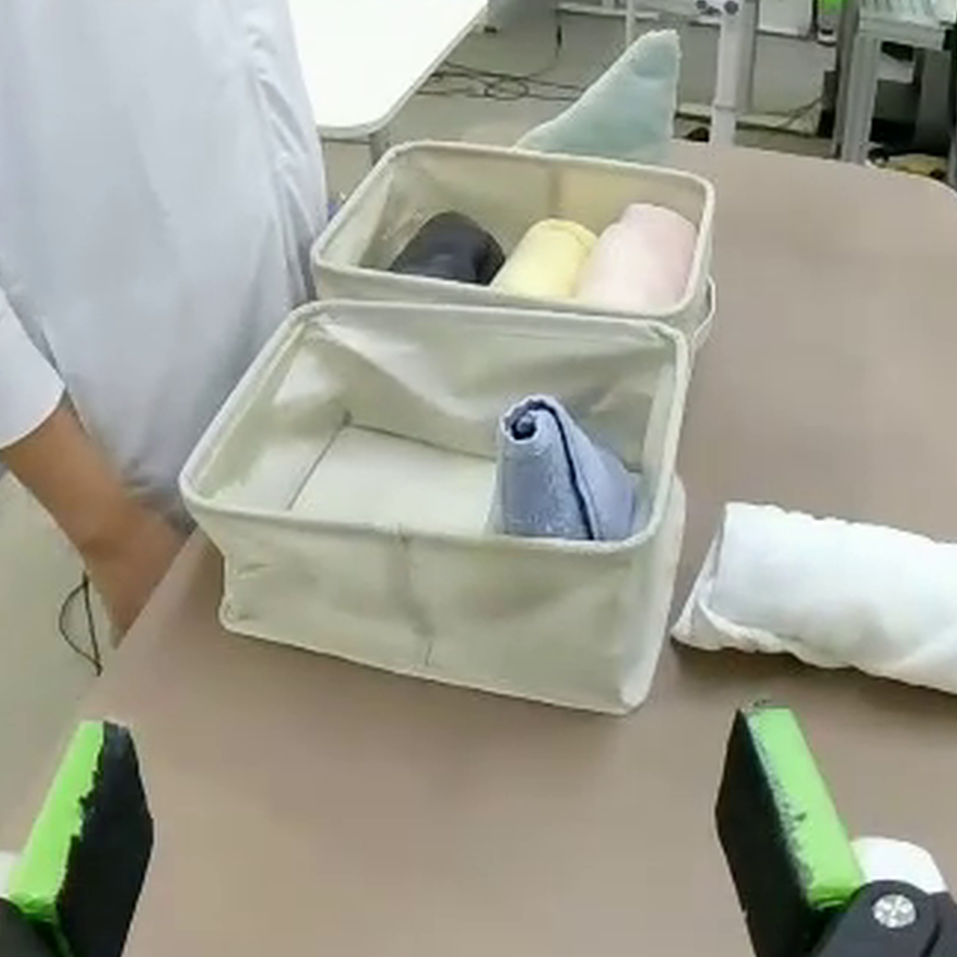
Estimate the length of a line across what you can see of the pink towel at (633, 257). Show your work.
True size ≈ 7.5 cm
Opposite edges: (597, 248), (688, 271)
Apparent size = √((688 − 597)² + (271 − 248)²) = 94 px
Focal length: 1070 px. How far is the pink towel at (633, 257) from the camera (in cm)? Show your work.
Distance from the camera = focal length × true size / apparent size = 1070 × 7.5 / 94 = 85.4 cm
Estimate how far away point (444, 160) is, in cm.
90.9
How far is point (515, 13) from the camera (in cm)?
413.4
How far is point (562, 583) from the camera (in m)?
0.558
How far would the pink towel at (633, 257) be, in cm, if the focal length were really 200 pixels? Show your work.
Distance from the camera = focal length × true size / apparent size = 200 × 7.5 / 94 = 16.0 cm
